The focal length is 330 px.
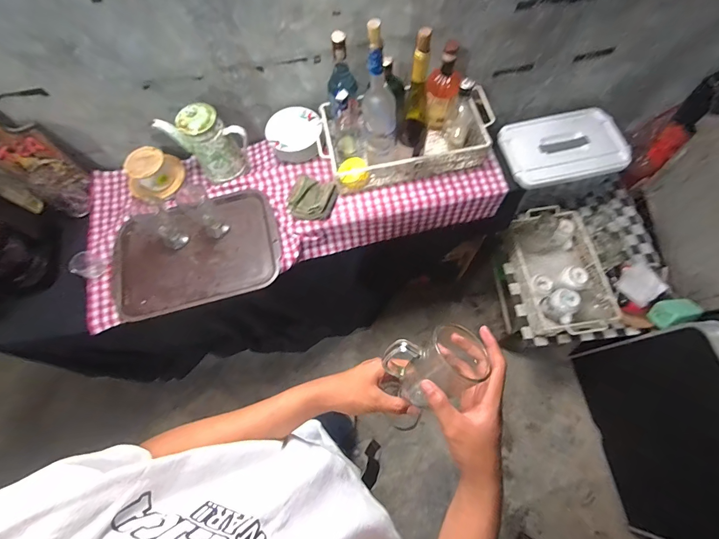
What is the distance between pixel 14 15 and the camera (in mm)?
650

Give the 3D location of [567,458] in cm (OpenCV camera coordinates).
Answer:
(83.6, 76.1, 134.3)

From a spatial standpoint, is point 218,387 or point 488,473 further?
point 218,387

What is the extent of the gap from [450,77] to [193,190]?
774 mm

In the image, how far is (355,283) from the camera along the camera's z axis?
1.585 metres

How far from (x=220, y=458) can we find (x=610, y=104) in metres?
1.536

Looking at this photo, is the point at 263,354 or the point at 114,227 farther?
the point at 263,354

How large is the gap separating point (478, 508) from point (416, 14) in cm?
97.0

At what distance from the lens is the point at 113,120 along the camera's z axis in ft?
2.848

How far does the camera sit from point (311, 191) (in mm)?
889

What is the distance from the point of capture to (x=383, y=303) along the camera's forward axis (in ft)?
5.010

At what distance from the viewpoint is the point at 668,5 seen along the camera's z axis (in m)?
0.902

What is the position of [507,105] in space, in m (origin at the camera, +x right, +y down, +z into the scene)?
(0.496, -0.550, 1.117)

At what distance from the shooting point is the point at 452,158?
0.887 m

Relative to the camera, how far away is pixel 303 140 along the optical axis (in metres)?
0.915

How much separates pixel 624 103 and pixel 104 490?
1652 millimetres

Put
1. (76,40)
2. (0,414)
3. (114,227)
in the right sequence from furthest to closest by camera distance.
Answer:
1. (0,414)
2. (114,227)
3. (76,40)

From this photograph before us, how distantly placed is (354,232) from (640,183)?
1.226 m

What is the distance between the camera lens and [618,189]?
128.7 centimetres

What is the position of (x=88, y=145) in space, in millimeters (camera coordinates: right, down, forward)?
(-735, -335, 902)

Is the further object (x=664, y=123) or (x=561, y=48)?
(x=664, y=123)

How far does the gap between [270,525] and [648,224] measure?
157.8 cm

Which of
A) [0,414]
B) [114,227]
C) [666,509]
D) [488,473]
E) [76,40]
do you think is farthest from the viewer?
[0,414]
